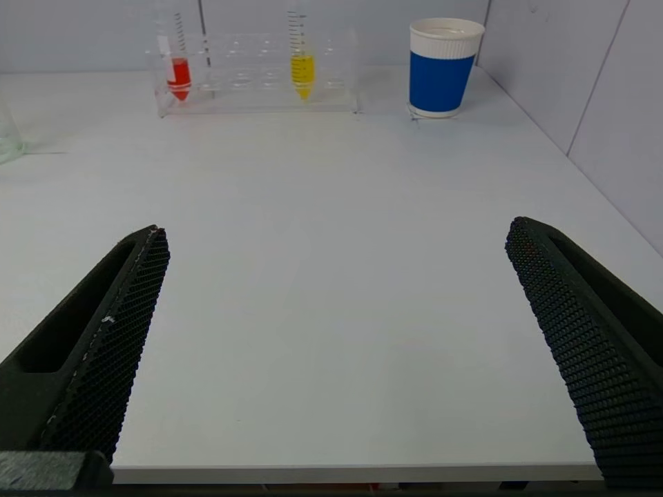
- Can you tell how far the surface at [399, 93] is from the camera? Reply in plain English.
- The surface at [399, 93] sits 22.9 inches from the camera.
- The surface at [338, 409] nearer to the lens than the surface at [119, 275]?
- No
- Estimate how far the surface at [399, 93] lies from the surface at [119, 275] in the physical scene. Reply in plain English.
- Going straight from the surface at [119, 275] to the surface at [399, 93] covers 21.4 inches.
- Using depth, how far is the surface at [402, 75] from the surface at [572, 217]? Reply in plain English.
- Measured point to point, the surface at [402, 75] and the surface at [572, 217] are 13.9 inches apart.
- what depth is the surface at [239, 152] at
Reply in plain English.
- The distance between the camera and the surface at [239, 152] comes out to 17.9 inches.
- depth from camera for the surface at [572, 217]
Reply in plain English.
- The depth of the surface at [572, 217] is 14.8 inches.
